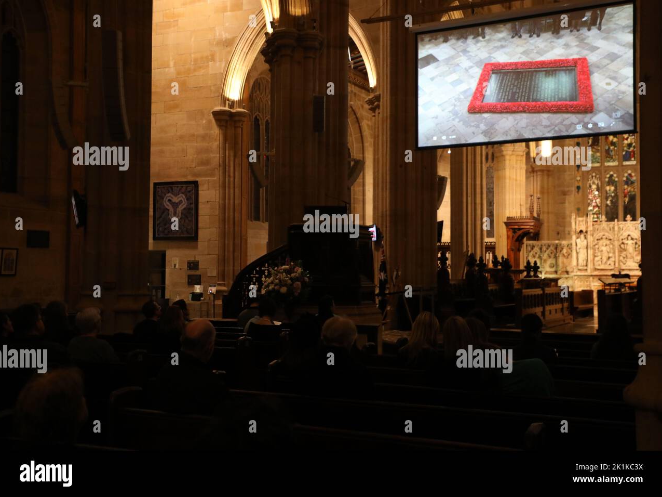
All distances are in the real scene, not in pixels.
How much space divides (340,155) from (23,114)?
559cm

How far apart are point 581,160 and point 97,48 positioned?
74.1ft

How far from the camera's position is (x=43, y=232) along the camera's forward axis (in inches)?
447

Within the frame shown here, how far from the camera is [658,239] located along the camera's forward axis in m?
2.84

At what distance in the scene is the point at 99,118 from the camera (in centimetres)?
853

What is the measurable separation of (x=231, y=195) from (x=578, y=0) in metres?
11.5

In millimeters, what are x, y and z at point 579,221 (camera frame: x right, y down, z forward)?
(9087, -998, 24231)

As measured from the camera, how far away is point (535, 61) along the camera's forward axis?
10.7m

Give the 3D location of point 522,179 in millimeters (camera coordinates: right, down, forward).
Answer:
(7865, -2846, 27169)

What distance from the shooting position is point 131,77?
890 cm

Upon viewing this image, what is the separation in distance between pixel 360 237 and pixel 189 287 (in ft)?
35.3

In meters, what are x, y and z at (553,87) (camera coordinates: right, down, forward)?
(3.51, -2.55, 10.46)

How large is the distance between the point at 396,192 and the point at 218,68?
801cm

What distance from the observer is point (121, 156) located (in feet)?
28.2

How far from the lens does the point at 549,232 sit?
1145 inches

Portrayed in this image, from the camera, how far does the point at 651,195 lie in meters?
2.85

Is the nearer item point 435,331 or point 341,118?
point 435,331

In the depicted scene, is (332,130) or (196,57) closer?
(332,130)

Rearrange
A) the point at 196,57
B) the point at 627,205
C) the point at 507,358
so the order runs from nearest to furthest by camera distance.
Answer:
1. the point at 507,358
2. the point at 196,57
3. the point at 627,205

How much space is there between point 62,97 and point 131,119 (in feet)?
2.98

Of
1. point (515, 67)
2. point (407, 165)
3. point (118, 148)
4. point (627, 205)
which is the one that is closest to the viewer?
point (118, 148)

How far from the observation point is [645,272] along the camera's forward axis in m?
2.85

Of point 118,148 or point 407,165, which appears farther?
point 407,165
